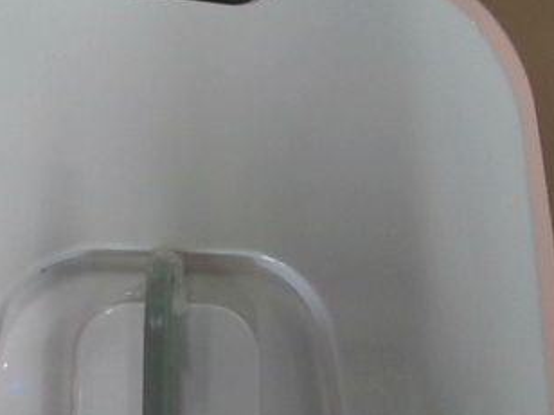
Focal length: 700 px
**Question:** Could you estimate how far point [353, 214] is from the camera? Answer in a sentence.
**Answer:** The distance between the lens and point [353, 214] is 0.23 m.

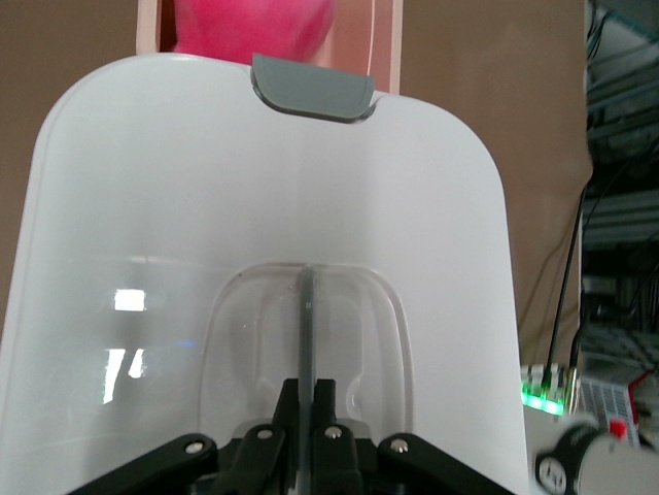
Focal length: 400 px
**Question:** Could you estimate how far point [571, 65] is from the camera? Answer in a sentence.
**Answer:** The distance between the lens and point [571, 65] is 0.76 m.

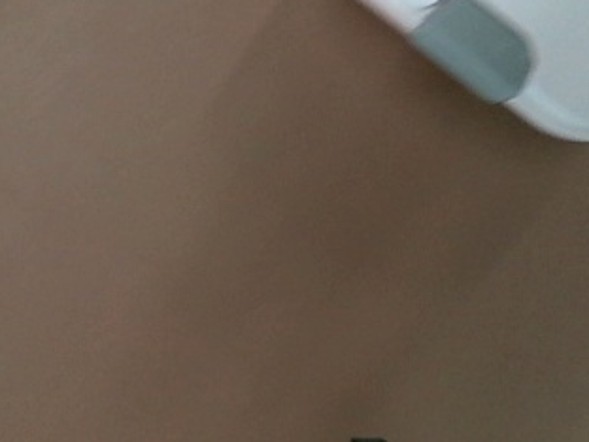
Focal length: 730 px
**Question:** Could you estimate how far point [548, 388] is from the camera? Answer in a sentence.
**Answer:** The distance between the lens and point [548, 388] is 0.64 m.

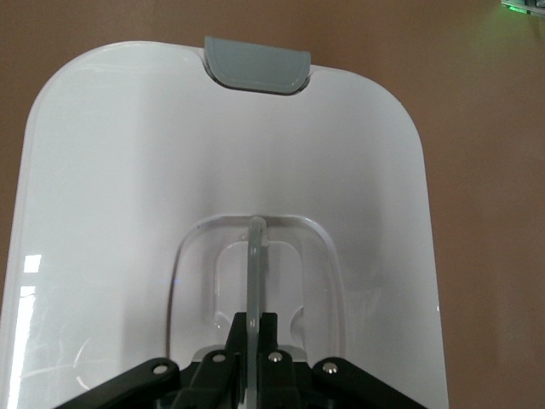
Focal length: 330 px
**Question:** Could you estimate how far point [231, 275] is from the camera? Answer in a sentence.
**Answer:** The distance between the lens and point [231, 275] is 0.20 m.

